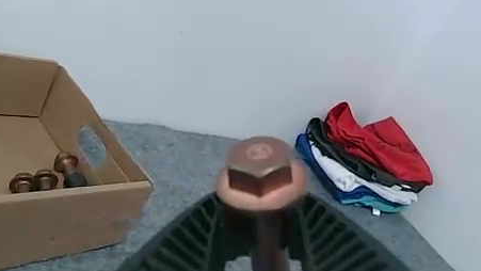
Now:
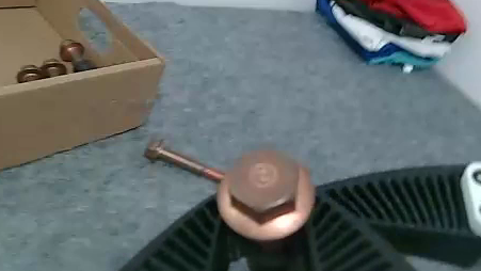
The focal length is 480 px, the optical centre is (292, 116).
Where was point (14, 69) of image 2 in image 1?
[9, 176]
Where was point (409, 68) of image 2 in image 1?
[377, 212]
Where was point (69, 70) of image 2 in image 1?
[61, 182]
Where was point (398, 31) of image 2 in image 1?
[370, 176]
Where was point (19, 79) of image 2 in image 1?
[12, 186]
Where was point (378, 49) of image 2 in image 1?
[350, 190]
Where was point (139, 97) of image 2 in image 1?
[122, 216]
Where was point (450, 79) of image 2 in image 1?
[416, 227]
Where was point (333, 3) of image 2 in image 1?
[312, 143]
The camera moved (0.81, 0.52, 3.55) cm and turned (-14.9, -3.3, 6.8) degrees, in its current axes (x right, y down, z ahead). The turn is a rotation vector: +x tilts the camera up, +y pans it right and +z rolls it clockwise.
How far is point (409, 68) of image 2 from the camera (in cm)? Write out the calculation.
Same point in image 1: (377, 212)
Lens distortion: small
Corrected for the turn = (377, 212) rotated by (14.9, 3.3, -6.8) degrees = (408, 74)
Parallax in y = 74 − 68 = 6 px, too small to triangulate
Estimated depth ≈ 72.4 cm
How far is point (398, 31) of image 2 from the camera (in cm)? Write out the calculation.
Same point in image 1: (370, 176)
Lens distortion: small
Corrected for the turn = (370, 176) rotated by (14.9, 3.3, -6.8) degrees = (398, 39)
Parallax in y = 39 − 31 = 8 px, too small to triangulate
Estimated depth ≈ 69.4 cm
